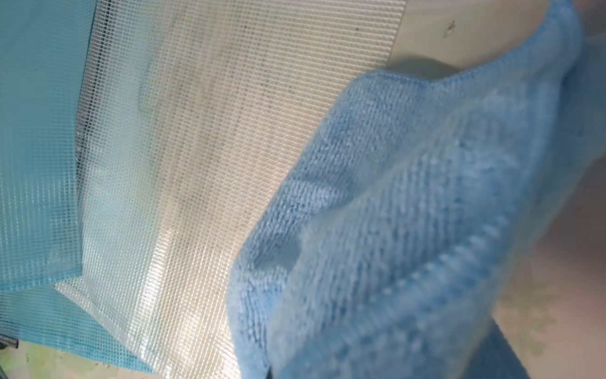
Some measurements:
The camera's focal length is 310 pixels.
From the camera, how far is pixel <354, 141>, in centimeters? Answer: That's 15.8 centimeters.
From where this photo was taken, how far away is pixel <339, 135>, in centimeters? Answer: Estimated at 16.1 centimeters.
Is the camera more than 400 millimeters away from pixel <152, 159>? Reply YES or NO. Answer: NO
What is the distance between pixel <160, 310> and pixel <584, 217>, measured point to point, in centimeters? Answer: Estimated: 25.0 centimeters.
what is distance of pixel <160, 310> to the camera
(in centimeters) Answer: That's 22.1 centimeters.
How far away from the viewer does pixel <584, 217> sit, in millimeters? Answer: Roughly 138 millimeters from the viewpoint.
